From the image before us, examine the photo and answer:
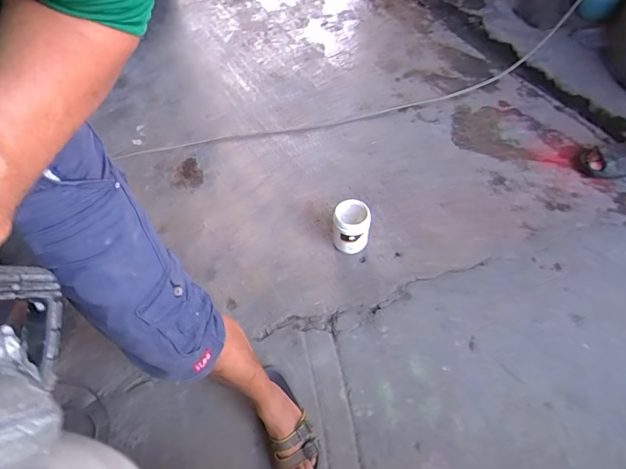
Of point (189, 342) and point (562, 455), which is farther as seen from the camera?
point (562, 455)

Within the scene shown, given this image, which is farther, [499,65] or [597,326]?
[499,65]

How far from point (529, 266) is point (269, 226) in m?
0.784

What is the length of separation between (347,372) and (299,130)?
3.086ft

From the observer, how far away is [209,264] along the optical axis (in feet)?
4.046

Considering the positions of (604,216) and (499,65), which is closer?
(604,216)

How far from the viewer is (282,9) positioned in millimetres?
2082

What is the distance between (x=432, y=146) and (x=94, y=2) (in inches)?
54.13

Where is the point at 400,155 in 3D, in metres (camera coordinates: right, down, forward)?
(0.310, -0.279, 1.491)

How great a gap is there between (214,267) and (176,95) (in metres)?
0.890

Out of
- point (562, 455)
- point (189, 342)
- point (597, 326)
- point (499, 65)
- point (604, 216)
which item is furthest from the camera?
point (499, 65)

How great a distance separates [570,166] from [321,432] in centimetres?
127.4

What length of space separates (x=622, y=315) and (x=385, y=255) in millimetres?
657

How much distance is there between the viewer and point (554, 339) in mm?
1150

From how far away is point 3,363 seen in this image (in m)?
0.351

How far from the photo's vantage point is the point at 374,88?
172.6 cm

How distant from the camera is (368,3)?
2.079 metres

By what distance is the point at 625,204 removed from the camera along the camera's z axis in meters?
1.439

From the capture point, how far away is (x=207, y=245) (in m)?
1.285

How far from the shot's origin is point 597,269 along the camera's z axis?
1223mm

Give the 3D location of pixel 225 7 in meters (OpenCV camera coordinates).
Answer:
(-0.452, -1.168, 2.157)

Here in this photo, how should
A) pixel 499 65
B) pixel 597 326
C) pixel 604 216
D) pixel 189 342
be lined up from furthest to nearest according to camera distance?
pixel 499 65, pixel 604 216, pixel 597 326, pixel 189 342

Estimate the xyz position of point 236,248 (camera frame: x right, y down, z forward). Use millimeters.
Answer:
(-234, 44, 1262)
